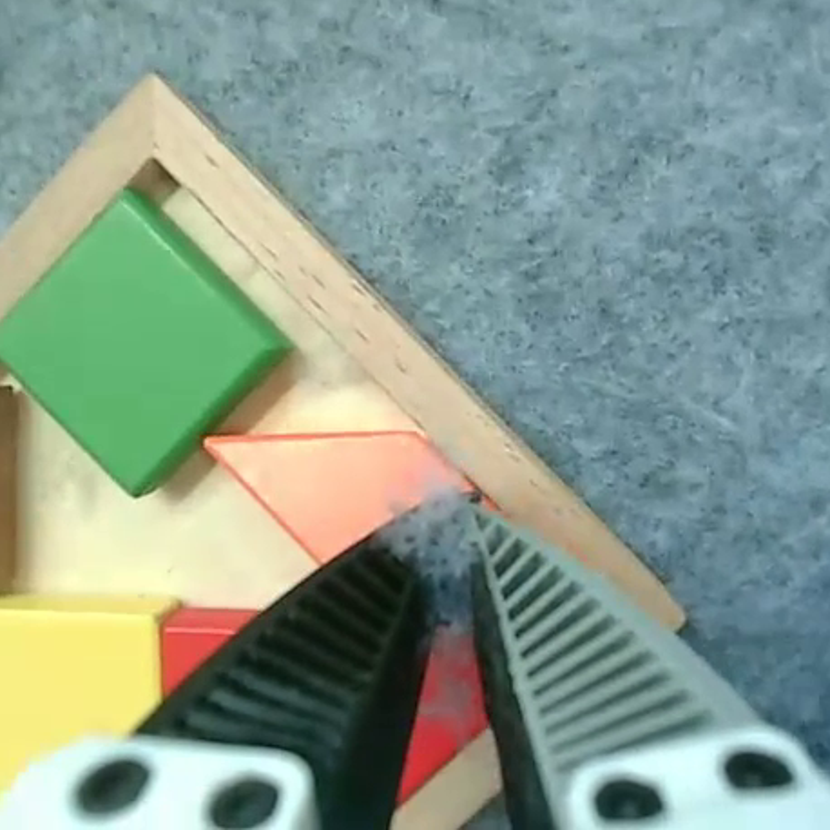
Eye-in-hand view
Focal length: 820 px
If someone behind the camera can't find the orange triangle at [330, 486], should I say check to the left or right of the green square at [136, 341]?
right
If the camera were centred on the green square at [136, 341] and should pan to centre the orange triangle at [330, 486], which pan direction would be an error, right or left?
left
